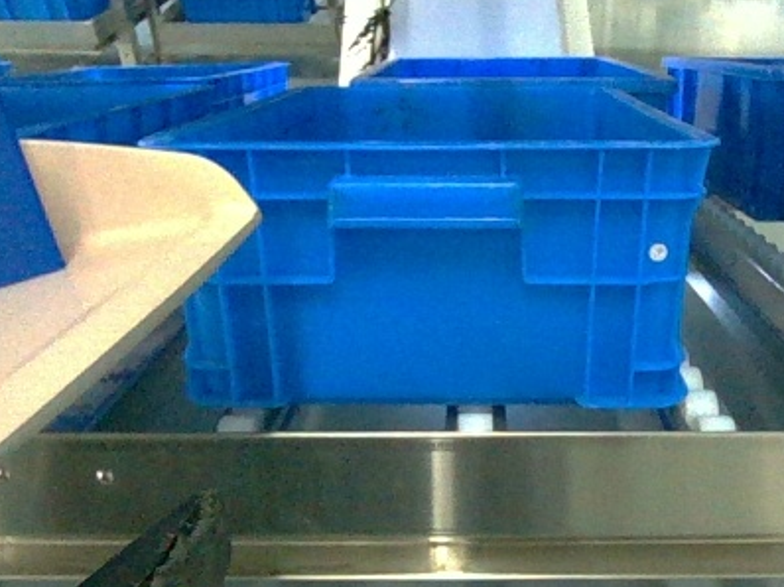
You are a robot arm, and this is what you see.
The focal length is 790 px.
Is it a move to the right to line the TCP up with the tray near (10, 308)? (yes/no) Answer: No.
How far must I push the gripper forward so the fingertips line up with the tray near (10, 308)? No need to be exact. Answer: The tray near (10, 308): 8 in.
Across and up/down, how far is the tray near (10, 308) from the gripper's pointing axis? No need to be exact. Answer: The gripper should go 8 in to the left and 3 in down.
